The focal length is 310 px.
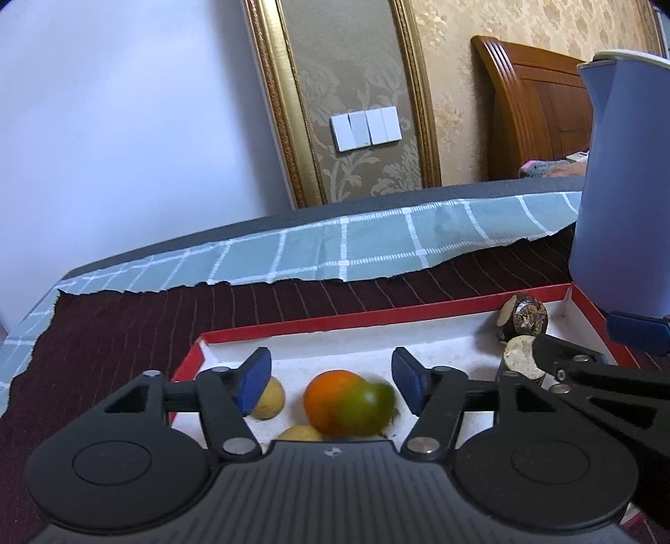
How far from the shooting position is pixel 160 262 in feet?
1.64

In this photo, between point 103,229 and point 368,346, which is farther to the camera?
point 103,229

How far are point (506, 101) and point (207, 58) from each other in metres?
0.83

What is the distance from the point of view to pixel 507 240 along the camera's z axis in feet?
1.10

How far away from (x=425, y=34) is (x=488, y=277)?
787 millimetres

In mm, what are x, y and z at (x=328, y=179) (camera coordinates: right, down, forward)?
(-8, -245, 752)

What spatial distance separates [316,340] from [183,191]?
0.71 m

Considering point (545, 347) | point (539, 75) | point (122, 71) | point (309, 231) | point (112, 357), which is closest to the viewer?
point (545, 347)

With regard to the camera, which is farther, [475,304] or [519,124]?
[519,124]

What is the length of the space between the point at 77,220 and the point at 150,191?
0.27 m

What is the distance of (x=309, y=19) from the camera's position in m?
0.55

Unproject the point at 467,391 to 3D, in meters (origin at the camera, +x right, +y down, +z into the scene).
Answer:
(0.042, 0.035, 0.085)

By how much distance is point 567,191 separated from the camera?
403mm

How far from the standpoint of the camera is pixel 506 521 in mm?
34

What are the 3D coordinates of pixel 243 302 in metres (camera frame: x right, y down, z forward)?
(-0.098, 0.027, 0.336)

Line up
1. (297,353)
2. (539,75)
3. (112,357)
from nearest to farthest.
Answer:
(297,353) → (112,357) → (539,75)

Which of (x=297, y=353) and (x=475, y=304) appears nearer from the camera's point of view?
(x=475, y=304)

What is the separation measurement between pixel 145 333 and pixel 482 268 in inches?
15.00

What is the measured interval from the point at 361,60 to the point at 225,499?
0.82 meters

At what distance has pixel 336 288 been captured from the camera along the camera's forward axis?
32.1 cm

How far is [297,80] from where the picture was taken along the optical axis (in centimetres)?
61.3

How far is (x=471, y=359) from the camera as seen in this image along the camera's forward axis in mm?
209

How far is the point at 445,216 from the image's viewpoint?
0.41 meters
